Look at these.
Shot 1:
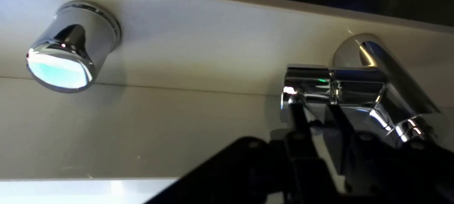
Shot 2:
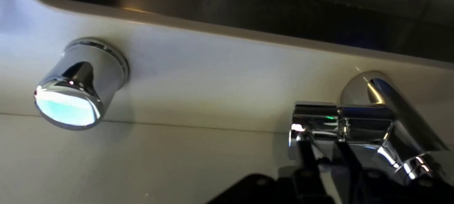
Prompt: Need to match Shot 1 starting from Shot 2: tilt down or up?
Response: down

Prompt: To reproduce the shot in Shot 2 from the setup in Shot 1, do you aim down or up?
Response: up

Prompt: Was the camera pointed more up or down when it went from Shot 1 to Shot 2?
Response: up

